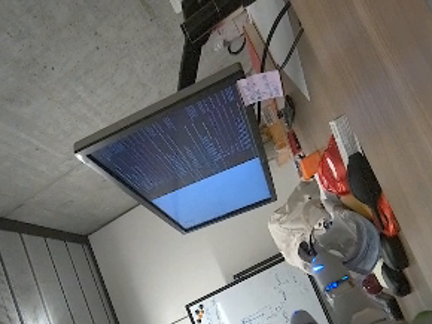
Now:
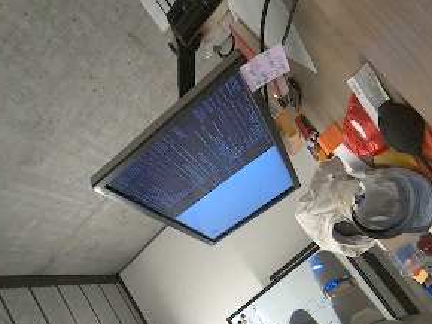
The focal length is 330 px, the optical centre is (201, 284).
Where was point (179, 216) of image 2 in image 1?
[156, 199]
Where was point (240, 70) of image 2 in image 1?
[237, 83]
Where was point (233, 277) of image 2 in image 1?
[199, 267]
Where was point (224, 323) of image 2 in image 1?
[182, 309]
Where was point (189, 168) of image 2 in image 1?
[174, 158]
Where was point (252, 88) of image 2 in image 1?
[245, 102]
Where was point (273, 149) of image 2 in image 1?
[256, 160]
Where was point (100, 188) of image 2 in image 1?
[82, 155]
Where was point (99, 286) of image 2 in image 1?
[65, 243]
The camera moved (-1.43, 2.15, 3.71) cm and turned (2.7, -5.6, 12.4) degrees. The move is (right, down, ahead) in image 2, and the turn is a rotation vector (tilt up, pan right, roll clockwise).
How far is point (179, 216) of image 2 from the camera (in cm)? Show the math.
Same point in image 1: (156, 199)
Lens distortion: small, but non-square pixels can throw off triangulation
Estimated depth ≈ 94.2 cm
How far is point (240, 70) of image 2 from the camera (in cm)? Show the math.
Same point in image 1: (237, 83)
Lens distortion: small, but non-square pixels can throw off triangulation
Estimated depth ≈ 58.0 cm
